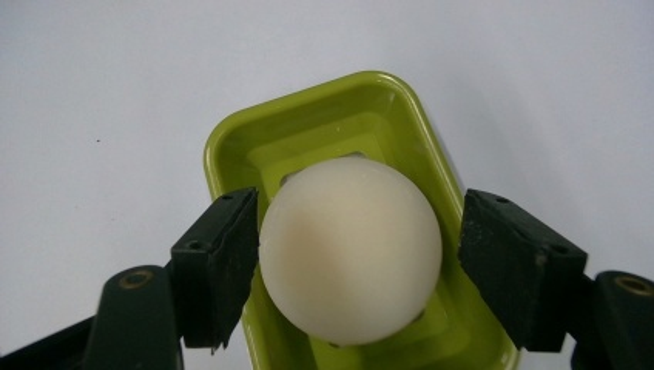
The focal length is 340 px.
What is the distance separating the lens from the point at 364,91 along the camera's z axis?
143 mm

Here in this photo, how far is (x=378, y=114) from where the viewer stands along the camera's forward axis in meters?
0.153

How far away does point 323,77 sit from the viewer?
183 mm

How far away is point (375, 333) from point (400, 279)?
0.020 metres

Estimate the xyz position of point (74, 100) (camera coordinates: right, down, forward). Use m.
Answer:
(-0.143, -0.048, 0.189)

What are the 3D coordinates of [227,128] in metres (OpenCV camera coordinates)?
(-0.041, -0.023, 0.137)

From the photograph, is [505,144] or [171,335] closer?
[171,335]

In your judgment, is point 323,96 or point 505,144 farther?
point 505,144

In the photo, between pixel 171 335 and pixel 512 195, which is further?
pixel 512 195

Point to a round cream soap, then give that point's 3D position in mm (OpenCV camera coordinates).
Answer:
(350,248), at (8, 21, 110)

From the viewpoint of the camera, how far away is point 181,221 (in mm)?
167

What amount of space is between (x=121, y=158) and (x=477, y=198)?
17.5 cm

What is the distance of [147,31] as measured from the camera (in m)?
0.199

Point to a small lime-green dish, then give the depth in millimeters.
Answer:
(309, 130), 154 millimeters

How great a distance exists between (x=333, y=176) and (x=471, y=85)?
0.344ft

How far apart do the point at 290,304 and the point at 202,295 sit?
0.053 m

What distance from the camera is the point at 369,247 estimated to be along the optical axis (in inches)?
4.31

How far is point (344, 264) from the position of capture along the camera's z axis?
10.9 centimetres

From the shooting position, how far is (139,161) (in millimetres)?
177
